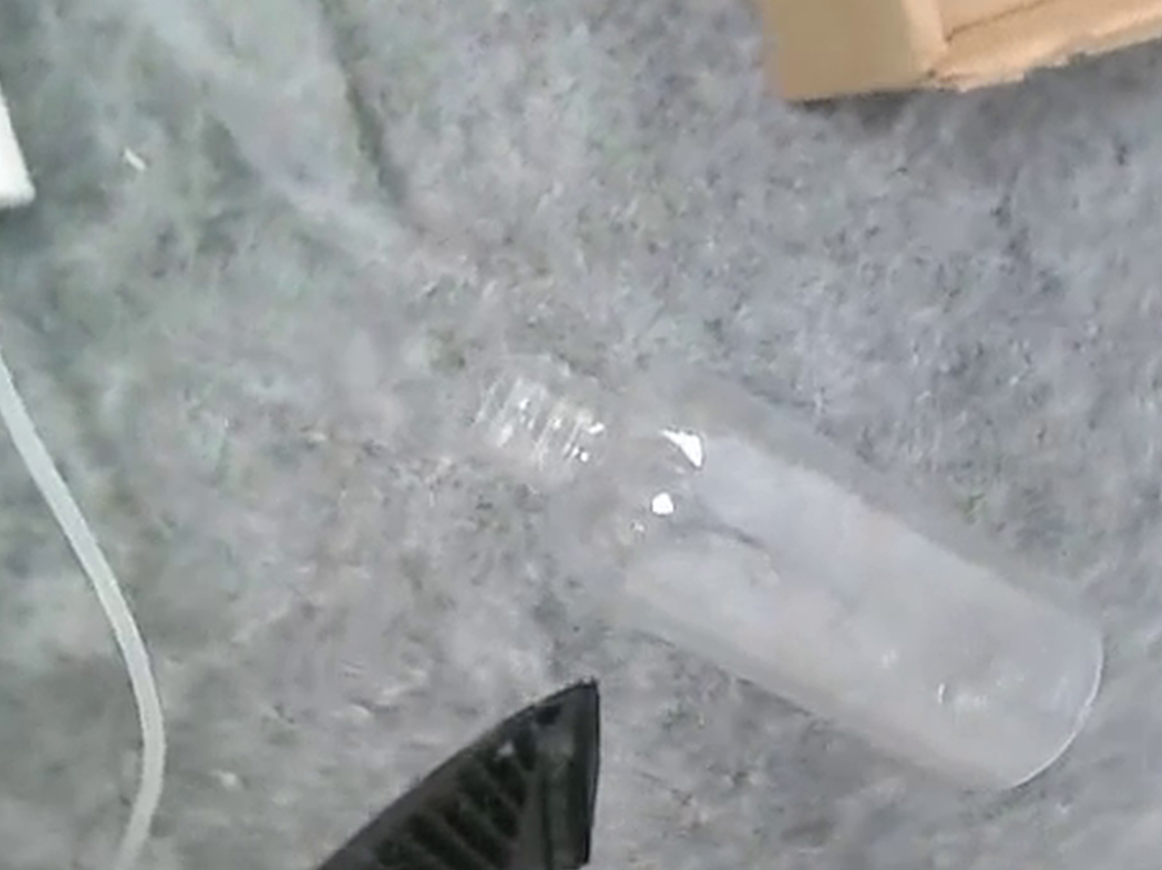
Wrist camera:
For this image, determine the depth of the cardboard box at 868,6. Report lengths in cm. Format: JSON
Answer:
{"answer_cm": 15.2}
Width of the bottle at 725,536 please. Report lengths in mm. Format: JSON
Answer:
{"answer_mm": 46}
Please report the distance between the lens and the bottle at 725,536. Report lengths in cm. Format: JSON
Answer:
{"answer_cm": 21.3}
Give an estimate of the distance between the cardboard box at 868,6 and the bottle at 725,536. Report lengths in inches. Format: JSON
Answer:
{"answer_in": 3.7}
